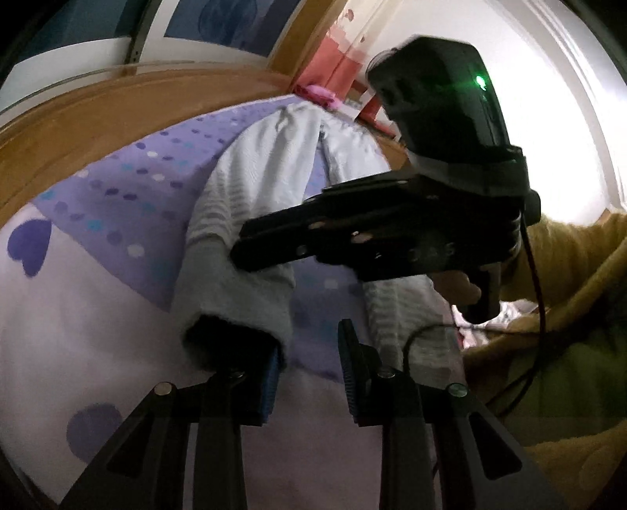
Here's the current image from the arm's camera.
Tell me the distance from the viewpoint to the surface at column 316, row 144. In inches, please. 15.9 inches.
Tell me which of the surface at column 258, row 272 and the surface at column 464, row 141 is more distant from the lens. The surface at column 258, row 272.
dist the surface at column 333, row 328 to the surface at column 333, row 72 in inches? 55.7 inches.
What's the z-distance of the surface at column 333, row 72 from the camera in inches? 40.3 inches.
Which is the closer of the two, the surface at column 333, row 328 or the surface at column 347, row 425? The surface at column 347, row 425.
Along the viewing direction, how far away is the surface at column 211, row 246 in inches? 5.2 inches.
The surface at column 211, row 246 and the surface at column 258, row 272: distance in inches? 1.3 inches.
